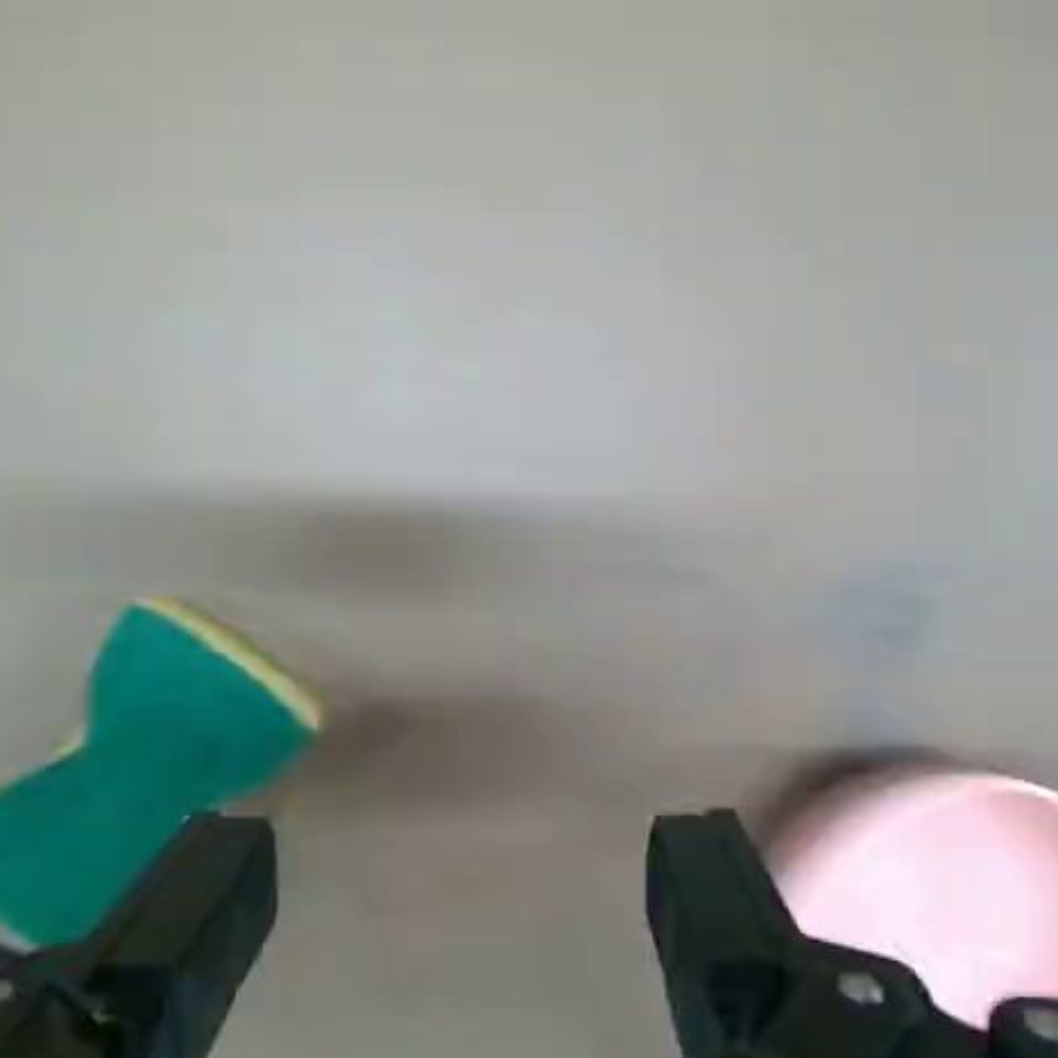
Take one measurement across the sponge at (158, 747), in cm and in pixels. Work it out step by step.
True size ≈ 11.7 cm
Opposite edges: (10, 930), (246, 640)
Apparent size = √((246 - 10)² + (930 - 640)²) = 374 px
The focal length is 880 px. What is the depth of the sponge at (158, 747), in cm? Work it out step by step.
Distance from the camera = focal length · true size / apparent size = 880 · 11.7 / 374 = 27.5 cm
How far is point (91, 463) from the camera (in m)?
0.279
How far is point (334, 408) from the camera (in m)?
0.286
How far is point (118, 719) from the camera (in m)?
0.282
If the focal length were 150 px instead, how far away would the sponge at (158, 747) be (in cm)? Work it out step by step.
Distance from the camera = focal length · true size / apparent size = 150 · 11.7 / 374 = 4.7 cm
